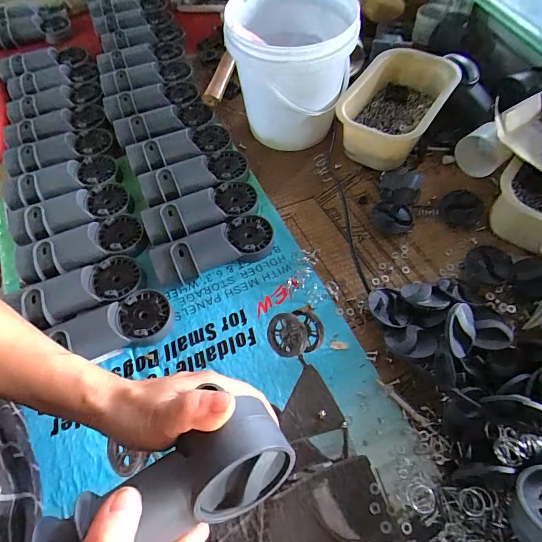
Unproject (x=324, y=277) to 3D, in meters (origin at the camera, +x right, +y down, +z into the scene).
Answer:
(0.072, 0.009, 0.488)

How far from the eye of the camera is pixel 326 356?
434 mm

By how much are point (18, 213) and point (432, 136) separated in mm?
634

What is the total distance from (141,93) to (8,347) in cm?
52.9

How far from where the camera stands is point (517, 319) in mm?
444

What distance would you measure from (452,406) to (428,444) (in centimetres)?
4.9

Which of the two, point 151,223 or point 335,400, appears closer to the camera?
point 335,400

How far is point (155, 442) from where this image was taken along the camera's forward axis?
0.739 feet

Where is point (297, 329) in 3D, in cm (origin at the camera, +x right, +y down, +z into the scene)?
(3.2, 7.2, 45.1)

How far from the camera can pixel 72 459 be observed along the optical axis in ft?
1.282

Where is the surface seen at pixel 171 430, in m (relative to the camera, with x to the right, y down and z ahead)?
(-0.059, 0.095, 0.217)

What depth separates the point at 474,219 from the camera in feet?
1.690

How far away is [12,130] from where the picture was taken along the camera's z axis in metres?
0.609

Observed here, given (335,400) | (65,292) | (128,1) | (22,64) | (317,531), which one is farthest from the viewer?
(128,1)

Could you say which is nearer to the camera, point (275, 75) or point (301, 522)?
point (301, 522)

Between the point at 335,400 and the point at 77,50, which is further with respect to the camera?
the point at 77,50

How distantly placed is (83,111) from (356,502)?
71.2 cm

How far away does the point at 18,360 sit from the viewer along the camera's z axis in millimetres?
252

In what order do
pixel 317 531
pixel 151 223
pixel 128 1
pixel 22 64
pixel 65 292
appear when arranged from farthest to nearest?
pixel 128 1 → pixel 22 64 → pixel 151 223 → pixel 65 292 → pixel 317 531

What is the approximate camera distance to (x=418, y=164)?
0.582 meters

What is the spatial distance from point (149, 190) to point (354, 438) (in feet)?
1.396

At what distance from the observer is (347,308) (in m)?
0.464

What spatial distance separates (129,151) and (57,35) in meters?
0.433
